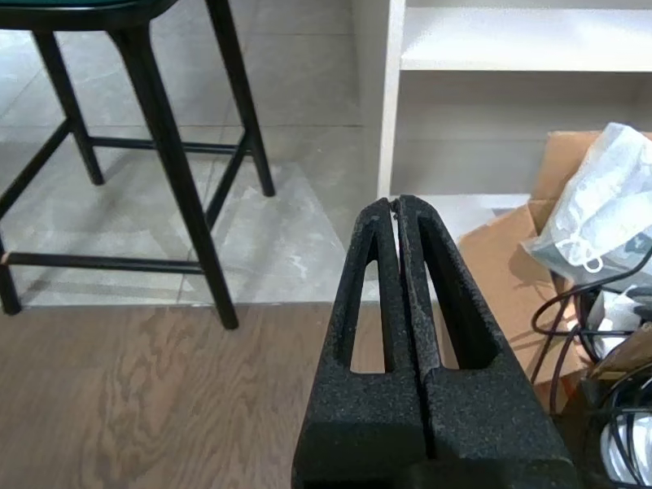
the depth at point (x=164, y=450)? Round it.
78 cm.
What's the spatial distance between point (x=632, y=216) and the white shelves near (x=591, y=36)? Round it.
29 cm.
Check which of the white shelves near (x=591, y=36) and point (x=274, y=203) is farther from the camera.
Point (x=274, y=203).
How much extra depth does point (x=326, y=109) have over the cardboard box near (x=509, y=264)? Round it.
69 cm.
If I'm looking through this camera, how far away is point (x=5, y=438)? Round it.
80 cm.
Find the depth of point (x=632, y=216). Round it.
56 cm.
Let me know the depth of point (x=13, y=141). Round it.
135 cm.
